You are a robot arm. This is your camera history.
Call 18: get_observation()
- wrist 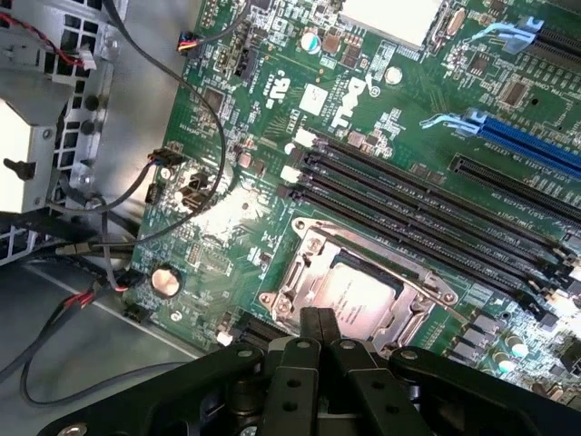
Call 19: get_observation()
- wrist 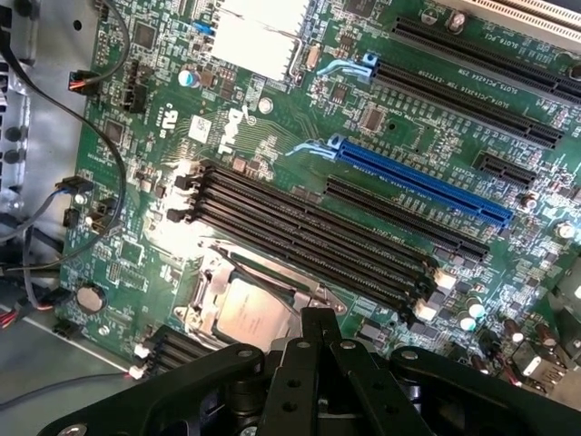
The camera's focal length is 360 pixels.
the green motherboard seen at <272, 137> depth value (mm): 195
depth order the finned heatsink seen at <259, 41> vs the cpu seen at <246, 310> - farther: cpu
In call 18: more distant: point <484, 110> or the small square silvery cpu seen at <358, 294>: small square silvery cpu seen at <358, 294>
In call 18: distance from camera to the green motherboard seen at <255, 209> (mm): 214
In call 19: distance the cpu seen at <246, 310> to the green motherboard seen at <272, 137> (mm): 106
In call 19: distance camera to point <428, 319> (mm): 186
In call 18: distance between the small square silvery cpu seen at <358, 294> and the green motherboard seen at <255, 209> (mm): 78
